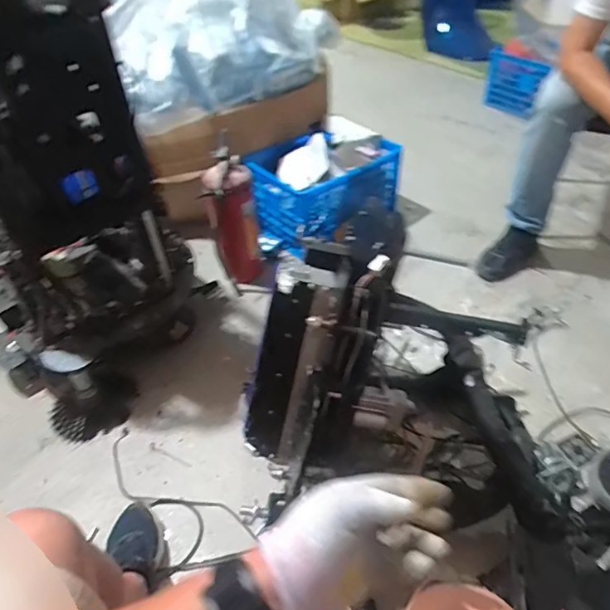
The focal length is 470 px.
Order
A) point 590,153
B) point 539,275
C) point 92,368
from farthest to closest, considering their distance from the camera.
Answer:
point 590,153 > point 539,275 > point 92,368

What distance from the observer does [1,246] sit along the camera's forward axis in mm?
1008

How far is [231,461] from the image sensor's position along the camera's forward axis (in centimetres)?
106.6

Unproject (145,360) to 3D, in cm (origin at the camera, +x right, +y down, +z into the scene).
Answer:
(-42.7, 14.9, 126.8)

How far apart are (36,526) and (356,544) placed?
1.119 feet

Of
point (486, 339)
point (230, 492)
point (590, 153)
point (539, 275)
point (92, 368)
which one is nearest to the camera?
point (230, 492)

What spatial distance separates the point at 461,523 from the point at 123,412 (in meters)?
0.809

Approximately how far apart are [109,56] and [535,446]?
120.1cm

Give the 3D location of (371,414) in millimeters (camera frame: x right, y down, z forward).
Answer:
(109, 181, 780)

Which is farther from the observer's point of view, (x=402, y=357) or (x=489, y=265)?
(x=489, y=265)

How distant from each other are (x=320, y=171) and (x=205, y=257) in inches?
21.96

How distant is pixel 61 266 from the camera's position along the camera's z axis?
1.379 metres

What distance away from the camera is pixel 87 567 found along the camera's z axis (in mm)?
501

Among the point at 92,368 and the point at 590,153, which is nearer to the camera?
the point at 92,368

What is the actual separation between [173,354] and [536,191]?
1147 mm

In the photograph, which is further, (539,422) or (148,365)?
(148,365)

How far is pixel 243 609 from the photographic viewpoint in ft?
1.010

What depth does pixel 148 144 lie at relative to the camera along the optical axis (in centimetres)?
149.3

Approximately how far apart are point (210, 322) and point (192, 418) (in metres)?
0.408

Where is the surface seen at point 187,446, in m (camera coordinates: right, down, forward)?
(-0.277, 0.333, 1.110)

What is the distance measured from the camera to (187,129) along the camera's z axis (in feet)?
5.107

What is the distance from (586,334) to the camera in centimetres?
131.7

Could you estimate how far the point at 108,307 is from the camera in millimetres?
1254
